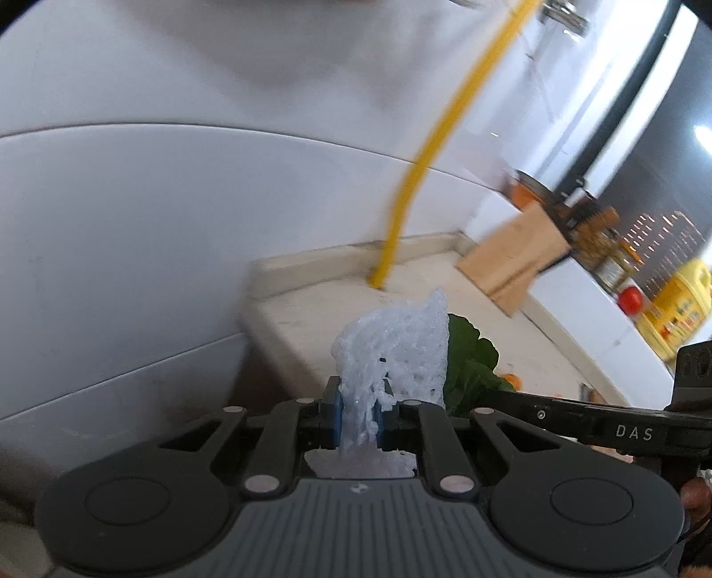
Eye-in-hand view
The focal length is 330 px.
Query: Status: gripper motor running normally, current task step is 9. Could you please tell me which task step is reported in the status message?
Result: Task step 9.
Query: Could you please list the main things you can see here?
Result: I can see a black gripper, a white bumpy item, green leaves, a yellow pole, a countertop, a brown wooden block, jars and a yellow container.
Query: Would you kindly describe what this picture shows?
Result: A black gripper is in front of a pale kitchen counter, with a yellow pole by the wall and various kitchen items off to the right.
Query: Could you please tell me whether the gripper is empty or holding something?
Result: The gripper is holding something white and bumpy between its jaws.
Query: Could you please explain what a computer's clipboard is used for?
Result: It temporarily holds copied or cut content so that it can be pasted elsewhere.
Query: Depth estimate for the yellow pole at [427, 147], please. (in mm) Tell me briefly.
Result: I'd estimate 355 millimeters.
